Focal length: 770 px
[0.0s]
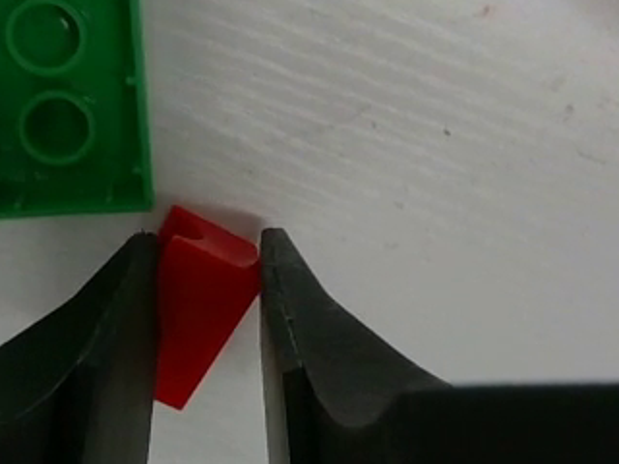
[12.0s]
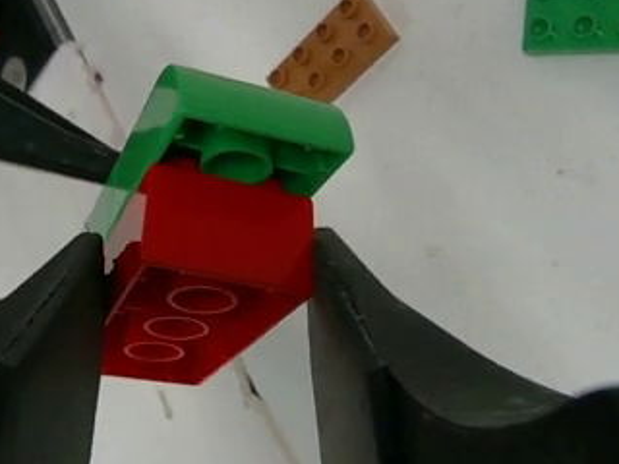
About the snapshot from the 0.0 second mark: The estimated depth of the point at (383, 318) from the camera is 16.7 cm.
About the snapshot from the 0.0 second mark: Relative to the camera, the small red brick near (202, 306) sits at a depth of 14.0 cm.
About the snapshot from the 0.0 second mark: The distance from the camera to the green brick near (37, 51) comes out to 12.2 cm.
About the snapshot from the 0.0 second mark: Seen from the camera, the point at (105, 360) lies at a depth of 8.9 cm.
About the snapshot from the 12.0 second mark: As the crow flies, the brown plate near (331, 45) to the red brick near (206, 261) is 23.6 cm.
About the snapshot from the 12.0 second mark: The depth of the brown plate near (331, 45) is 34.7 cm.
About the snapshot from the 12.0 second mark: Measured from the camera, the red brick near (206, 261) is 13.1 cm away.
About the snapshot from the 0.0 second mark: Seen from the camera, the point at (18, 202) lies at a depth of 13.2 cm.
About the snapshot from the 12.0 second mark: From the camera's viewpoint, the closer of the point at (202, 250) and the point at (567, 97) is the point at (202, 250).
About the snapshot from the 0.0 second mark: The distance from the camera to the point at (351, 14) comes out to 13.9 cm.
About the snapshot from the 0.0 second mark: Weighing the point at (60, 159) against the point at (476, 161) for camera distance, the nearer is the point at (60, 159).
